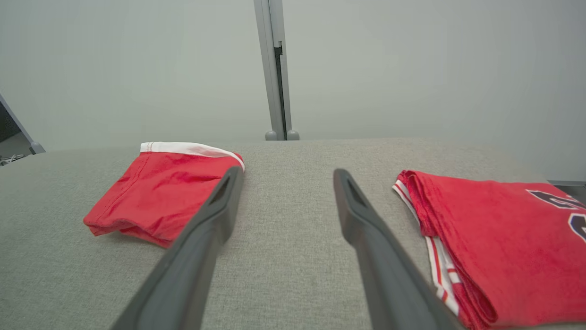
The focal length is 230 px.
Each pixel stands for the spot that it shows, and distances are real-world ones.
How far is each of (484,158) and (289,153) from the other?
12.35 inches

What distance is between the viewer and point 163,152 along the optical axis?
321mm

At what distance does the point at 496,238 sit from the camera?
0.679ft

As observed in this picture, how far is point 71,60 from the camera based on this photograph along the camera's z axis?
26.44 inches

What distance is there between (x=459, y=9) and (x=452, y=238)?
0.567 meters

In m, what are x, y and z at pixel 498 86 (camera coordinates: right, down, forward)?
(0.542, -0.207, 0.589)

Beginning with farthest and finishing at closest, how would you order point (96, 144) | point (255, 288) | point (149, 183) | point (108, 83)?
1. point (96, 144)
2. point (108, 83)
3. point (149, 183)
4. point (255, 288)

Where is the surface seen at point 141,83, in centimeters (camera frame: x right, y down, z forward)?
(-46.7, -25.1, 69.4)

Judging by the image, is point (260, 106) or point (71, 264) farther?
point (260, 106)

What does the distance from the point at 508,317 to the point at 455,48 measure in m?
0.612

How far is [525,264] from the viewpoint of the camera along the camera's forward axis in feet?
0.615

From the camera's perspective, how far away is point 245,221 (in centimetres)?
26.9

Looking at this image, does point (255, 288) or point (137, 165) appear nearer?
point (255, 288)

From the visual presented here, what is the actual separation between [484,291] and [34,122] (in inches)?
52.69

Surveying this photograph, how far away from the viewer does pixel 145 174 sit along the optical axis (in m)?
0.298

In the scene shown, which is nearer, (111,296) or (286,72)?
(111,296)

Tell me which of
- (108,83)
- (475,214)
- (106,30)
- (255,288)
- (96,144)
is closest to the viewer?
(255,288)

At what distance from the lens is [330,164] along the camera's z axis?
1.181ft

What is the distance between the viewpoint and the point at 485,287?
17.0cm

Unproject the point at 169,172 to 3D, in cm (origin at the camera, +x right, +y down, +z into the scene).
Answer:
(-15.7, 0.9, 28.9)

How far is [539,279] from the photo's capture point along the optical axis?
0.585 feet

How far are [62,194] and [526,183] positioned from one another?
2.163ft

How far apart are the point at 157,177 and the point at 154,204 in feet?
0.156
